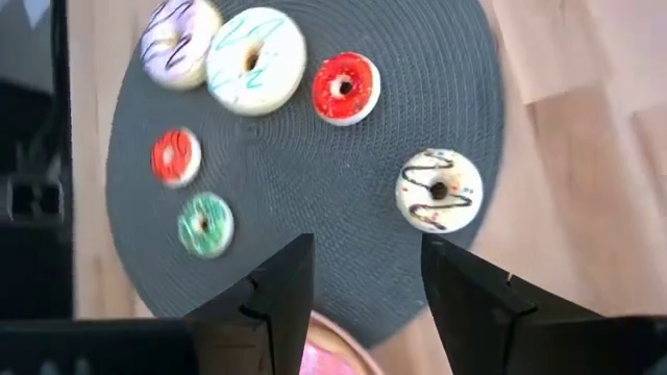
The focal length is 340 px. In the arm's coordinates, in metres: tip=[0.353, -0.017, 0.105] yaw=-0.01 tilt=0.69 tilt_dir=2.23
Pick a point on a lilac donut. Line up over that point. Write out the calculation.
Lilac donut: pixel (186, 20)
Spot straight below the gripper: (443, 245)
Offset right in the image ≈ -0.195 m
Offset up in the image ≈ 0.188 m
Image right, in the arm's axes = (cos(yaw), sin(yaw)) = (cos(-0.01), sin(-0.01)) = (1.000, -0.010)
Image up, in the arm's axes = (-sin(yaw), cos(yaw)) = (0.010, 1.000)
Move = offset right * image right + offset up * image up = -0.195 * (1.000, -0.010) + 0.188 * (0.010, 1.000) = (-0.193, 0.190) m
New position = tip + move = (0.353, -0.017) + (-0.193, 0.190) = (0.160, 0.173) m
Distance to move = sqrt((-0.193)^2 + 0.190^2) = 0.271 m
Already lined up (within 0.02 m)? 0.271 >= 0.02, so no
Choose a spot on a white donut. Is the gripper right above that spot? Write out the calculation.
White donut: pixel (255, 61)
Spot straight below the gripper: (443, 245)
Offset right in the image ≈ -0.128 m
Offset up in the image ≈ 0.140 m
Image right, in the arm's axes = (cos(yaw), sin(yaw)) = (cos(-0.01), sin(-0.01)) = (1.000, -0.010)
Image up, in the arm's axes = (-sin(yaw), cos(yaw)) = (0.010, 1.000)
Move = offset right * image right + offset up * image up = -0.128 * (1.000, -0.010) + 0.140 * (0.010, 1.000) = (-0.127, 0.141) m
New position = tip + move = (0.353, -0.017) + (-0.127, 0.141) = (0.226, 0.124) m
Distance to move = sqrt((-0.127)^2 + 0.141^2) = 0.190 m
Lined up (within 0.02 m)? 0.190 >= 0.02, so no
